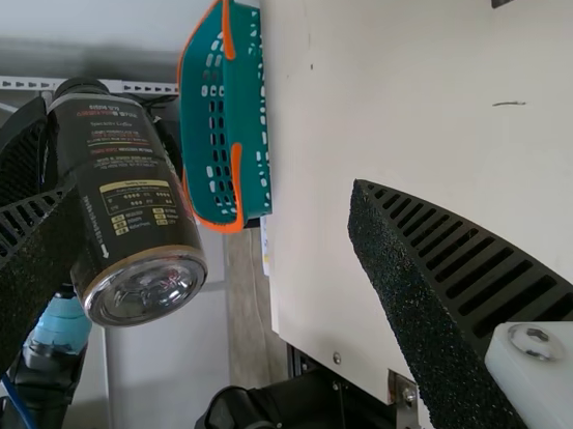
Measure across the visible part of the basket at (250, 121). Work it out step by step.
Real size ~ 38.2 cm
Opposite edges: (215, 0), (229, 231)
Size in pixels = sqrt((229 - 215)**2 + (231 - 0)**2) = 231 px
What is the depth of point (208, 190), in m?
0.84
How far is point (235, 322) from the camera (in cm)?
297.9
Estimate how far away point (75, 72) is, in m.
1.32
